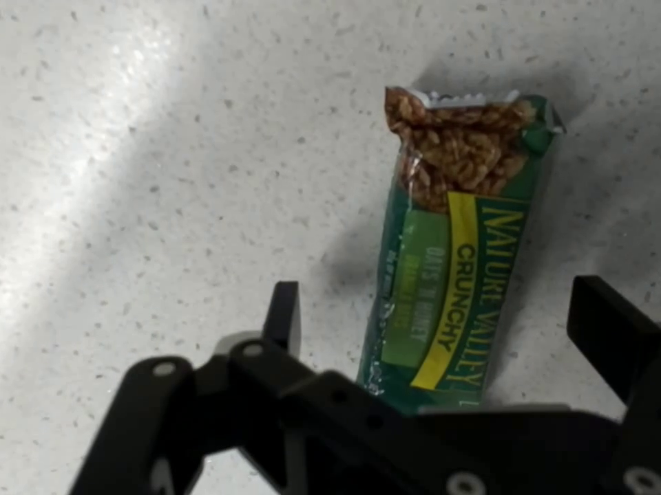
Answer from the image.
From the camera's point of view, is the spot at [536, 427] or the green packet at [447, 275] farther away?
Probably the green packet at [447, 275].
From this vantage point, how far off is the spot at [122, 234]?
17.7 centimeters, roughly.
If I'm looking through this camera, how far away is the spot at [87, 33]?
I'd say 15.6 centimeters.
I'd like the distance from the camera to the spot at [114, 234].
I'd estimate 17.8 centimeters.
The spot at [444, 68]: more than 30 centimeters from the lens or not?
nope
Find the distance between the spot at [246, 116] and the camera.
Its depth is about 16.2 centimeters.
